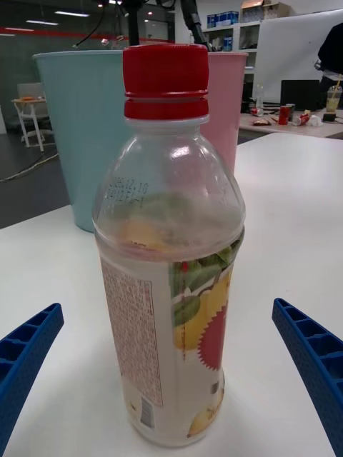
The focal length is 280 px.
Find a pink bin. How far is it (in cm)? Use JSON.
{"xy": [226, 75], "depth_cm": 40.1}
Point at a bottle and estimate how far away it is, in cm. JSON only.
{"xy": [169, 230], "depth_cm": 10.0}
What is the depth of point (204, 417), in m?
0.16
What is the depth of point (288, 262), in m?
0.33
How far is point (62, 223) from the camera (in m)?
0.44
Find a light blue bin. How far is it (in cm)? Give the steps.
Location: (85, 102)
Opposite edges: (77, 51), (94, 197)
Apparent size = √((94 - 77)² + (197 - 51)²) = 147 px
Real size ≈ 16.4 cm
Depth = focal length × real size / apparent size = 280 × 16.4 / 147 = 31.2 cm
